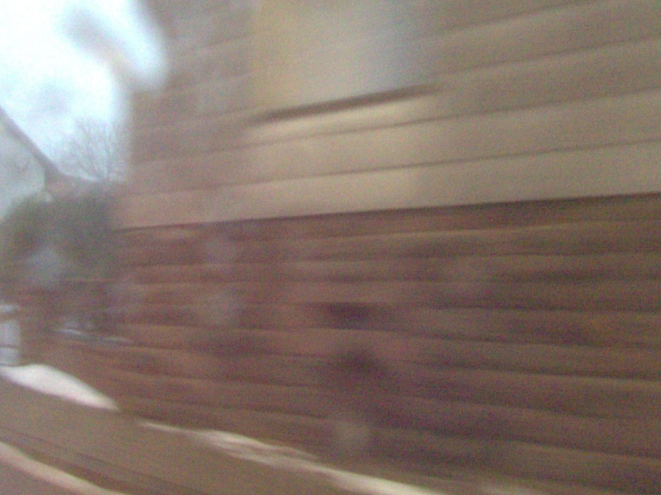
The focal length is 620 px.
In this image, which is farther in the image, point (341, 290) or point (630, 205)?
point (341, 290)

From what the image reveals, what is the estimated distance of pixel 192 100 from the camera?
476cm

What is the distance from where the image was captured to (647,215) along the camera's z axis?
358 centimetres

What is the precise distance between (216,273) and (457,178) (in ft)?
6.19

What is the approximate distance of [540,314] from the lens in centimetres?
371

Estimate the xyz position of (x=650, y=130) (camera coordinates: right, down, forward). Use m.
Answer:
(1.70, -0.61, 3.53)

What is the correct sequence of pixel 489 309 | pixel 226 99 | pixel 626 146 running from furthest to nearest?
pixel 226 99, pixel 489 309, pixel 626 146

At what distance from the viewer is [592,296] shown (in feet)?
11.8

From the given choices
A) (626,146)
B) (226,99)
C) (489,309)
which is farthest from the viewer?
(226,99)

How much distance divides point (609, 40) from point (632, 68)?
0.67 feet

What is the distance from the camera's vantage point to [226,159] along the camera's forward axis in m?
4.62

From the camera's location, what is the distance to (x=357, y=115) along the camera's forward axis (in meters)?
4.22

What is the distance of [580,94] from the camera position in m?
3.66

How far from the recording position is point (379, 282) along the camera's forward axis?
414 centimetres

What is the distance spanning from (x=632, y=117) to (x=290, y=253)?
2.21m

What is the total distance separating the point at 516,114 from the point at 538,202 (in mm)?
532

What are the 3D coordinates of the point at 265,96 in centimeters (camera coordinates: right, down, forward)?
(-48, -109, 453)

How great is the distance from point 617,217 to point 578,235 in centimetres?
22

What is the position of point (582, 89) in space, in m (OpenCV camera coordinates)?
(1.39, -0.86, 3.63)

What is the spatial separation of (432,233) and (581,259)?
2.77 feet

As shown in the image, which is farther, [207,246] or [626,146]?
[207,246]

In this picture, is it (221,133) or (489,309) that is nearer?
(489,309)

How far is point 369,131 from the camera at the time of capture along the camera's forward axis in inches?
164
